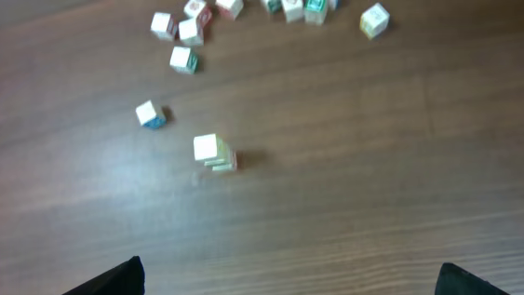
the whitish wooden cube @ (149, 113) grasp width: 38 mm
lens-to-outline-printed cube @ (310, 13) distance: 484 mm
range to the whitish wooden cube @ (149, 113): 485 mm
